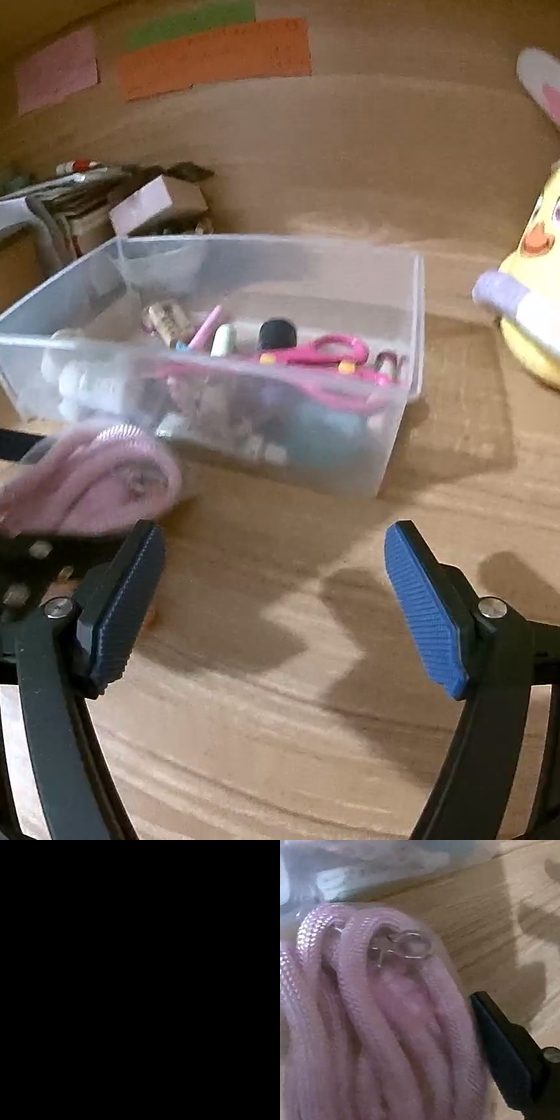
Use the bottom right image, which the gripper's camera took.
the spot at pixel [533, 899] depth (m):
0.20
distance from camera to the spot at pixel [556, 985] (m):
0.18
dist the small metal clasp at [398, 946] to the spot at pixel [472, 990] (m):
0.05
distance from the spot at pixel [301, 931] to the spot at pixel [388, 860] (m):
0.05
